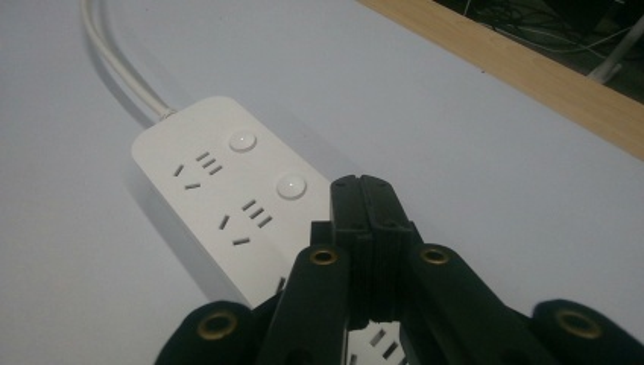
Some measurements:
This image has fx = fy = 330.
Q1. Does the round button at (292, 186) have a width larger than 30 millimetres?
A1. No.

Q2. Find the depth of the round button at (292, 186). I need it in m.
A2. 0.16 metres.

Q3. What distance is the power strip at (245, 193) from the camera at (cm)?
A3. 16 centimetres.

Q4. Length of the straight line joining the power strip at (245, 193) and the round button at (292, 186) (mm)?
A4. 23 millimetres.

